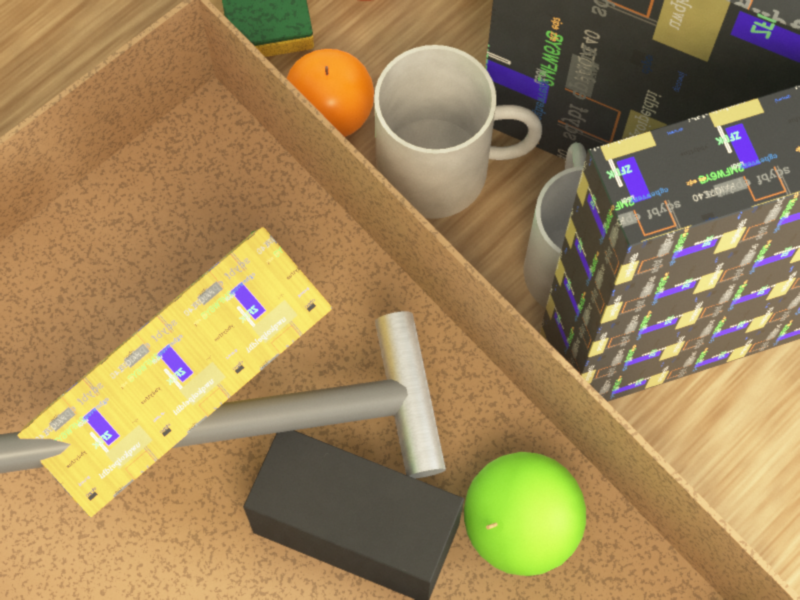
Operator: Looking at this photo, what's the depth of the box at [353, 514]?
Robot: ~1010 mm
Operator: What's the length of the vector from the mug at [441, 117] to the box at [353, 514]?
Robot: ~346 mm
Operator: How far back from the lens is the mug at [441, 117]?
Robot: ~1200 mm
Operator: I'd like to know the distance between the hammer at [309, 410] and the spot at [621, 382].
Robot: ~228 mm
Operator: Depth to the hammer at [309, 410], please.
Robot: ~1015 mm
Operator: need distance the spot at [13, 382] to the spot at [310, 335]
Robot: ~219 mm
